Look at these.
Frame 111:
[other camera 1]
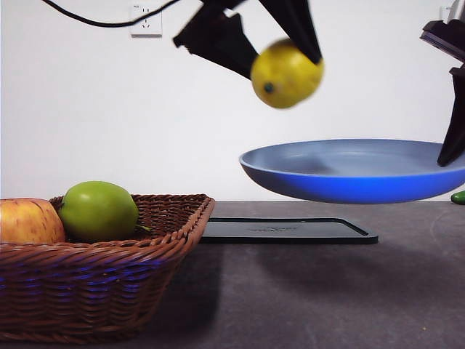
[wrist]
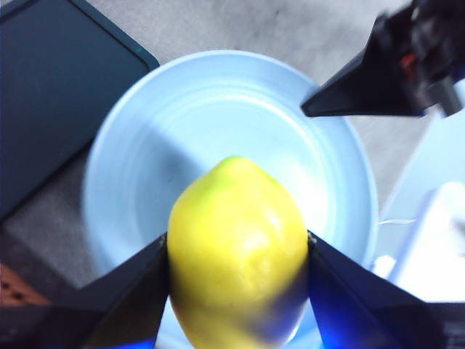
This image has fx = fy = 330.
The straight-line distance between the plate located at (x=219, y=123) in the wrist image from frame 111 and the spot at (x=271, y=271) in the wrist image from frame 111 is 167 mm.
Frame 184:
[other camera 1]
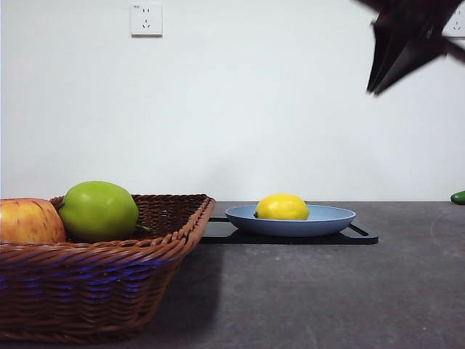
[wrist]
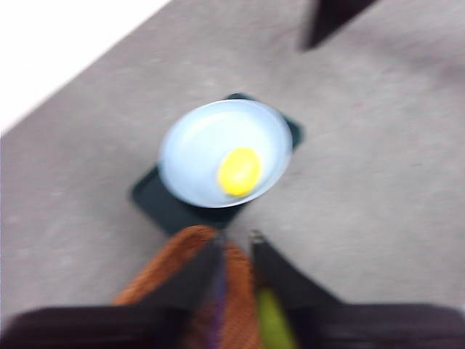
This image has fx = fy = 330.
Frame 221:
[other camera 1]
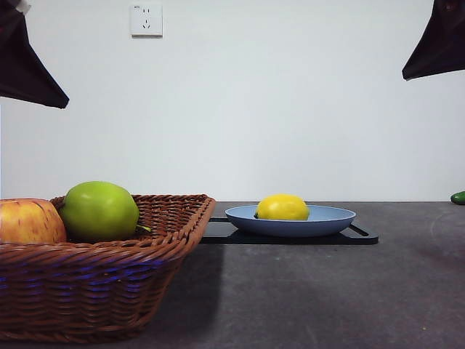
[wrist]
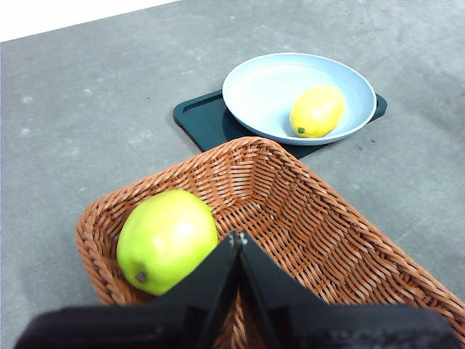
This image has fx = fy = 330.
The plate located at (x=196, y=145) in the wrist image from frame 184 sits 540 mm from the camera.
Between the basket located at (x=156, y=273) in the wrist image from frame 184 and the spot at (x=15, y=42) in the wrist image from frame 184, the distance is 506 mm.
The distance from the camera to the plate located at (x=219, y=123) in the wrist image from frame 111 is 254 mm.
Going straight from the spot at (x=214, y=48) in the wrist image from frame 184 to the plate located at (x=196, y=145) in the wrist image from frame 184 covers 254 mm.
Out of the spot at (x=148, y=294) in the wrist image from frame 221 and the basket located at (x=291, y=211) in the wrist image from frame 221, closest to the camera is the spot at (x=148, y=294) in the wrist image from frame 221.
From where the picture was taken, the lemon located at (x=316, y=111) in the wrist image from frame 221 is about 387 mm away.
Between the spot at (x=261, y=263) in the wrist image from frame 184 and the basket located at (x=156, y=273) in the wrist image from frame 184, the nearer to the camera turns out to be the spot at (x=261, y=263) in the wrist image from frame 184.
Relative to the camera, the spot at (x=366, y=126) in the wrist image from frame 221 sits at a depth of 444 mm.
